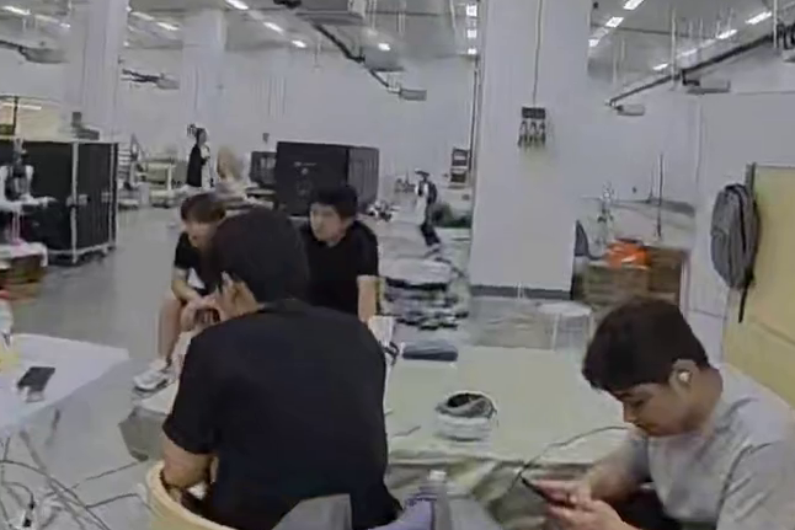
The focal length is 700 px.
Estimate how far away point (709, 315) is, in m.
3.31
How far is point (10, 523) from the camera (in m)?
1.96
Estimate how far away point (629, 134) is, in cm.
736.8
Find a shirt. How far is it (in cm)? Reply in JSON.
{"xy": [279, 394], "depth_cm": 116.3}
